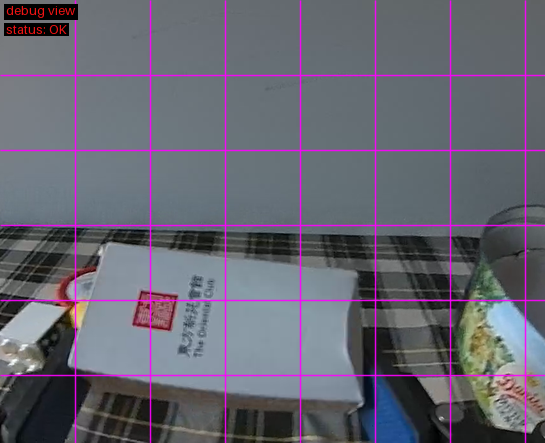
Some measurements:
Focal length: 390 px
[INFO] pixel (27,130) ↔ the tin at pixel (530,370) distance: 45.0 cm.
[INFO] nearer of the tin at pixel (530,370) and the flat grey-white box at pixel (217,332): The flat grey-white box.
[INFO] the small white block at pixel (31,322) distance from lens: 19.8 cm.
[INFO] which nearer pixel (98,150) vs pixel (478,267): Pixel (478,267).
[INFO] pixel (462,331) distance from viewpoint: 24.0 cm.
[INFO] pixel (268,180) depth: 36.2 cm.
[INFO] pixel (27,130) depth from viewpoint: 33.3 cm.
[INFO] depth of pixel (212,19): 29.6 cm.
